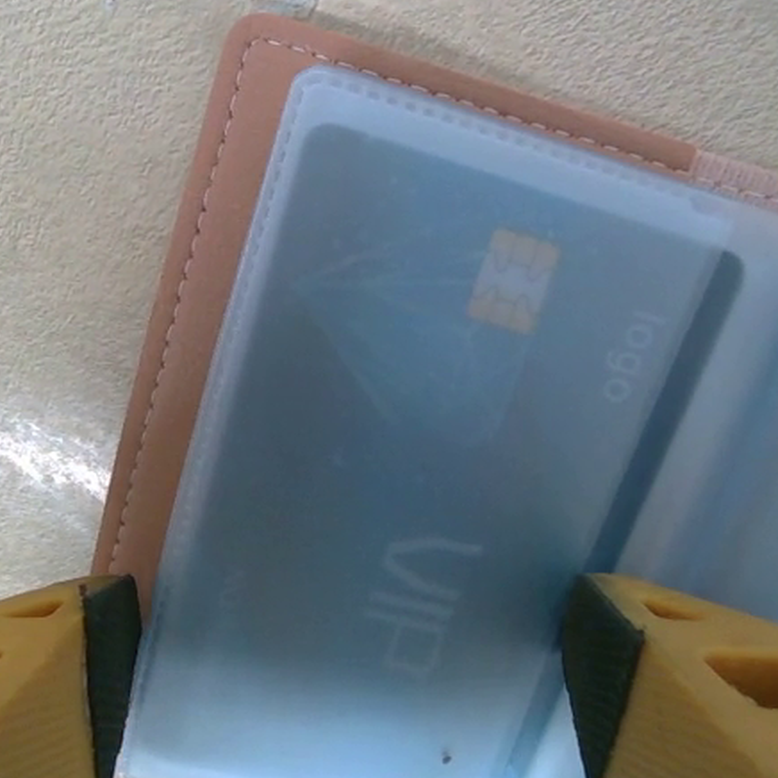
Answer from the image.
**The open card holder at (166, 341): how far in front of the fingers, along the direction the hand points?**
~17 mm

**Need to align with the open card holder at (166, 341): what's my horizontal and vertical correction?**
left: 25 mm; up: 31 mm

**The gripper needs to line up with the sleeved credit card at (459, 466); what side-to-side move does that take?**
right: 13 mm

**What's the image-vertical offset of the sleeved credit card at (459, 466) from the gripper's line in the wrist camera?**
up: 21 mm

